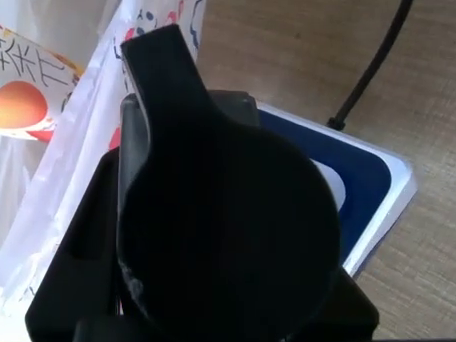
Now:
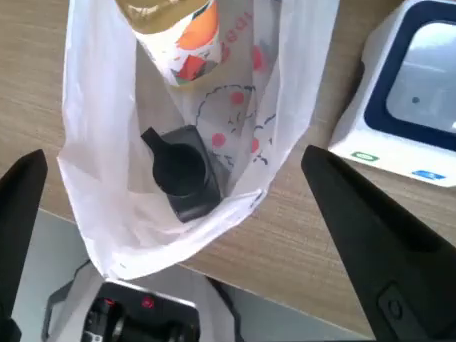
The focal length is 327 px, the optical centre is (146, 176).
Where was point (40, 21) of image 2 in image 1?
out of view
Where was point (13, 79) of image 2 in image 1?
out of view
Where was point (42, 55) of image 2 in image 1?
out of view
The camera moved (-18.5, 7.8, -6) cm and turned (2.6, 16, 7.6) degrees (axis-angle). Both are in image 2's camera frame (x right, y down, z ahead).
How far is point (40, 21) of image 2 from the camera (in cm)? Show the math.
In image 1: out of view, so can't triangulate
Depth by eye ≈ 35.7 cm
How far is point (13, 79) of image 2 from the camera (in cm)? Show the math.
In image 1: out of view, so can't triangulate
Depth by eye ≈ 35.9 cm
